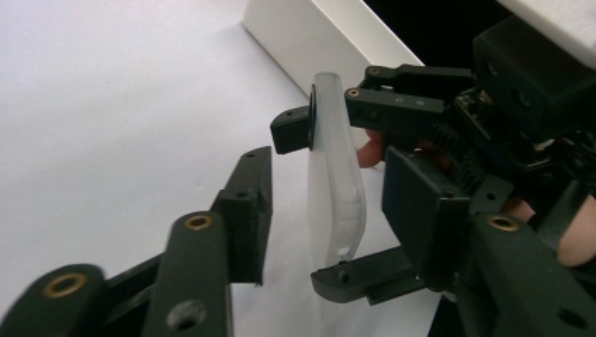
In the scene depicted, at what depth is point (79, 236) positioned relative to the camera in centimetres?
19.9

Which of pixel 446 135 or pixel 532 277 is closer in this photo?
pixel 532 277

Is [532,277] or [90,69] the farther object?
[90,69]

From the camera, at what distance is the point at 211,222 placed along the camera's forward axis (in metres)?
0.071

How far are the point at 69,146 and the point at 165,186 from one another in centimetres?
7.2

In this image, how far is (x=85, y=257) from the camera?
0.196m

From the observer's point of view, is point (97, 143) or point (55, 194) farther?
point (97, 143)

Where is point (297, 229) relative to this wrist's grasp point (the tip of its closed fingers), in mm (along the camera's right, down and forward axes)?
(-11, 54, 171)

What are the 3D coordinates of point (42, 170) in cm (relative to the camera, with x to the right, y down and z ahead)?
(-17.6, 0.1, 20.8)

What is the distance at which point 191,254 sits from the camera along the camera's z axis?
0.061m

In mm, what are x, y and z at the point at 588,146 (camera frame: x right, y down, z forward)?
(113, -9, 118)

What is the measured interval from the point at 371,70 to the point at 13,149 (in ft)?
0.815

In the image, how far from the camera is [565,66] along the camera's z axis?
0.105m

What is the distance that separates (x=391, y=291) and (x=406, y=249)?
19 mm

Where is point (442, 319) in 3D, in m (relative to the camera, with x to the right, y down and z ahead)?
(0.150, 0.158, 0.316)

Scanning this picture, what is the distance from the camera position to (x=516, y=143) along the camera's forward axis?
0.127 metres

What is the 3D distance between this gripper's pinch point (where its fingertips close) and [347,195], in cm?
1.4

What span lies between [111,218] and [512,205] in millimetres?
238

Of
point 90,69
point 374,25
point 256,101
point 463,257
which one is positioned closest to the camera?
point 463,257

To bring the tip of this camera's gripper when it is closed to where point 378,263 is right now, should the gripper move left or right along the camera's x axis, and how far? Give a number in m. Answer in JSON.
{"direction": "right", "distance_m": 0.020}

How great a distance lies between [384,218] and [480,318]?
0.282 m

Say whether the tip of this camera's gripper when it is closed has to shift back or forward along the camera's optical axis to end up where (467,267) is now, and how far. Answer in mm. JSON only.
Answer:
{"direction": "back", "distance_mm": 35}

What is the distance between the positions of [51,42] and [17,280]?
0.195 meters

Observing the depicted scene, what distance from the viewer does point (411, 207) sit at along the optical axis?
91 mm

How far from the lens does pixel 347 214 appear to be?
0.102 metres

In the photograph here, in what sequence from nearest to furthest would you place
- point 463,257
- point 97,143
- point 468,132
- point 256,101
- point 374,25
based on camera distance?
point 463,257, point 468,132, point 97,143, point 256,101, point 374,25

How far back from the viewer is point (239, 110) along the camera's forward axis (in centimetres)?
31.8
